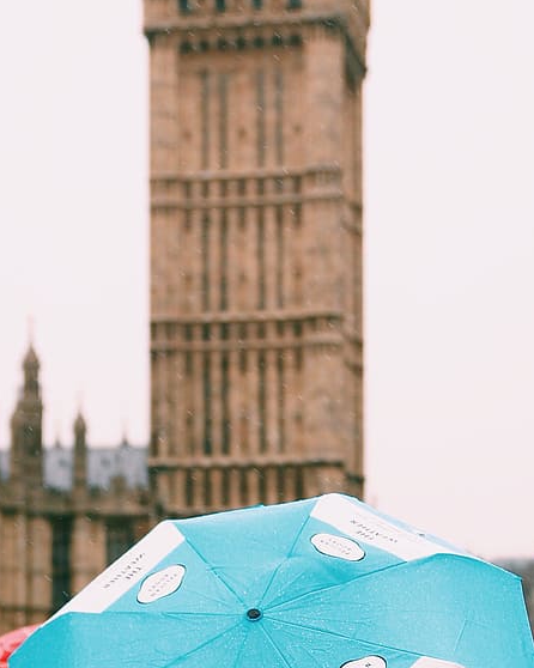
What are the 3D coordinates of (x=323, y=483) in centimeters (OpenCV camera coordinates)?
(193, 506, 6877)

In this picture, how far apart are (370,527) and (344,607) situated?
0.29 meters

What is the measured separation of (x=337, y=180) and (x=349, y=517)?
67.6m

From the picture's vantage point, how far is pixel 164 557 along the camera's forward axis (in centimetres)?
384

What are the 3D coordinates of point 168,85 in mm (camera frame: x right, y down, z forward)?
(-3461, -8708, 71719)

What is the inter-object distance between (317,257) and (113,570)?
66837mm

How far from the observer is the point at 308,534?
12.4 feet

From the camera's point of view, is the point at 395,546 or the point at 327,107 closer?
the point at 395,546

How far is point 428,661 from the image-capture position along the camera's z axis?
3523 mm

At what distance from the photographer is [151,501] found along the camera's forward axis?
68.6 metres

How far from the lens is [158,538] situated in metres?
3.98

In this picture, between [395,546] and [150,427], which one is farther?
[150,427]

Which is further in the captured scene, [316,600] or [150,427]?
[150,427]

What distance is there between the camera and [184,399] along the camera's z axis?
70979 millimetres

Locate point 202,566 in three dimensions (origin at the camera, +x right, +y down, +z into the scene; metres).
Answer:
(-0.12, 0.43, 3.74)

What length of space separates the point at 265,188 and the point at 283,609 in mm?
68356

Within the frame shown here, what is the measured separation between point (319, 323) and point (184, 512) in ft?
27.1

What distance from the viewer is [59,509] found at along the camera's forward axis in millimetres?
69052

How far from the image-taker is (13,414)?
66.0 m

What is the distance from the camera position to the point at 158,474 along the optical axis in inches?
2759

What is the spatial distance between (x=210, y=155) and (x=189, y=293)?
4973 mm
